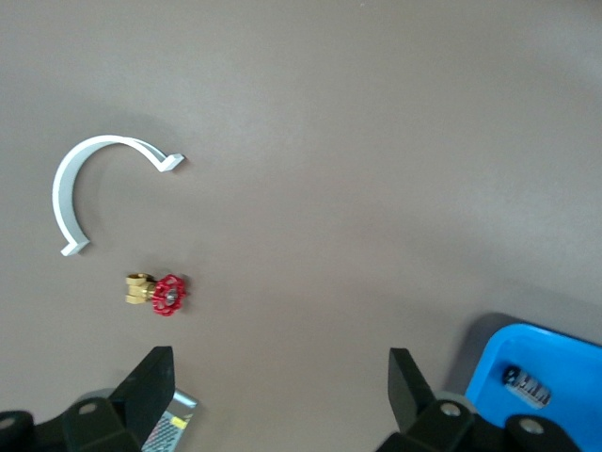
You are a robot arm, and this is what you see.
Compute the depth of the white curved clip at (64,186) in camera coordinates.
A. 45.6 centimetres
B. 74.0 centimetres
A
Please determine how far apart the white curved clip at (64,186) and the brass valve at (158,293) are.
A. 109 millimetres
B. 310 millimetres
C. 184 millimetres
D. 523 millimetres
C
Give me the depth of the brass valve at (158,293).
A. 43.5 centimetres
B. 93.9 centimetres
A
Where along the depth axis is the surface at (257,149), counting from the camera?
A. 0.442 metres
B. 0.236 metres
A
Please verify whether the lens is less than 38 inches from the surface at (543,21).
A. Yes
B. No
A
